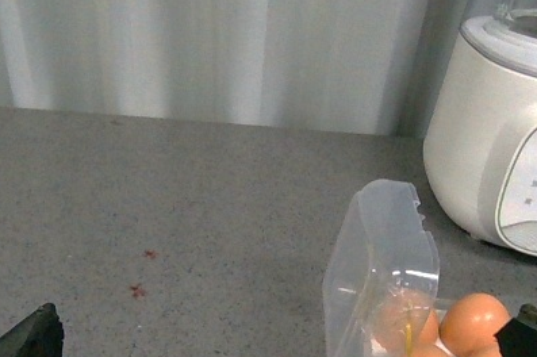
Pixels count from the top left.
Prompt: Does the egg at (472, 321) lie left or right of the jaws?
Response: right

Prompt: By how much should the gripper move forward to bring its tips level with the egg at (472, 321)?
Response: 177 millimetres

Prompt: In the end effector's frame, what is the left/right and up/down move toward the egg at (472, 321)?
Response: 141 millimetres right, then 157 millimetres down

